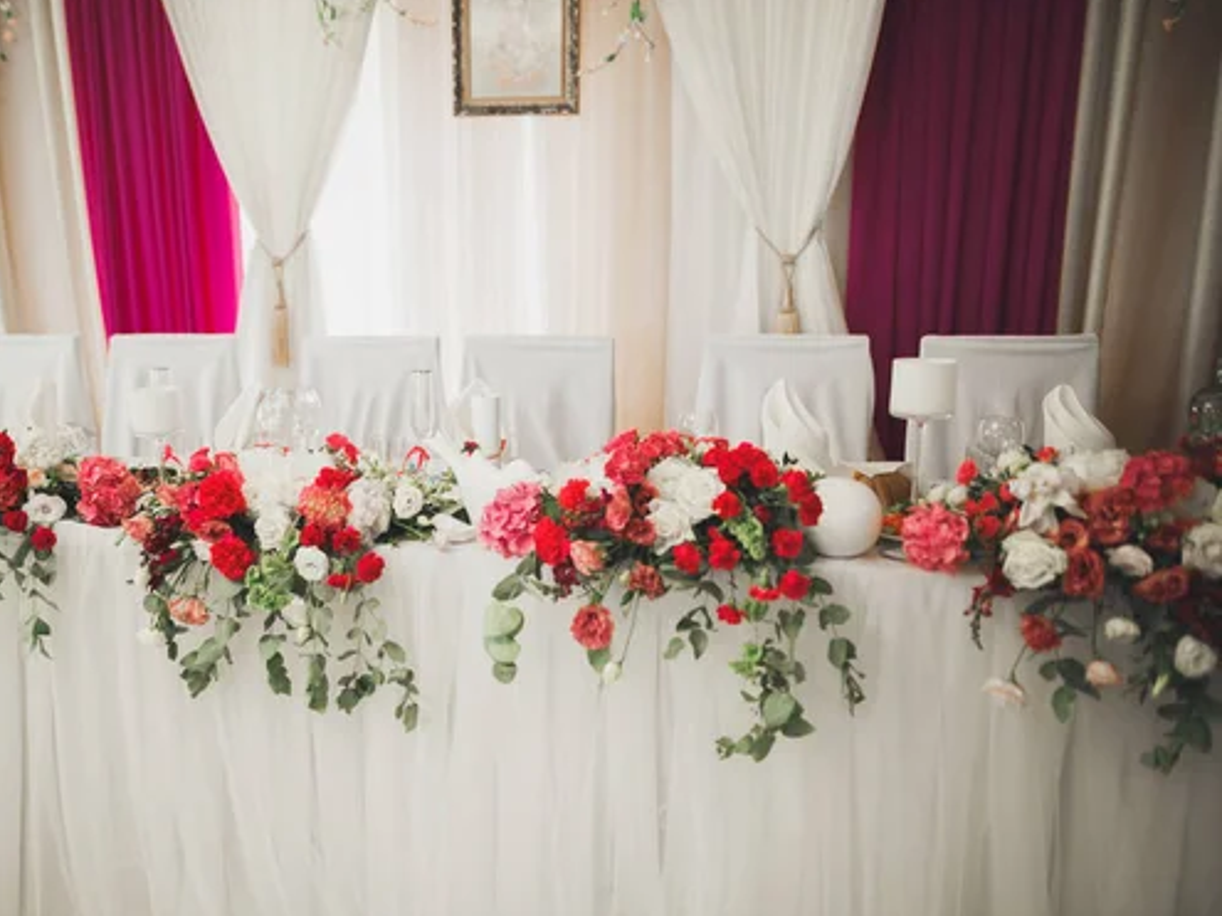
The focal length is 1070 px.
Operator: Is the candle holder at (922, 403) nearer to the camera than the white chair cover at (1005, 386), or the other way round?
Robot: The candle holder
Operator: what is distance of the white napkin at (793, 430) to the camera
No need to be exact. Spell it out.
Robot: One hundred ninety-seven centimetres
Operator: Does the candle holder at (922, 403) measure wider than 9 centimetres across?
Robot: Yes
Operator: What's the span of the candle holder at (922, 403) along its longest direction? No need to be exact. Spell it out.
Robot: Twenty-seven centimetres
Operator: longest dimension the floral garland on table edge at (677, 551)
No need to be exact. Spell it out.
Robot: Fifty-eight centimetres
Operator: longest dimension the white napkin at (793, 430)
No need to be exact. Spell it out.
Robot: Seventeen centimetres
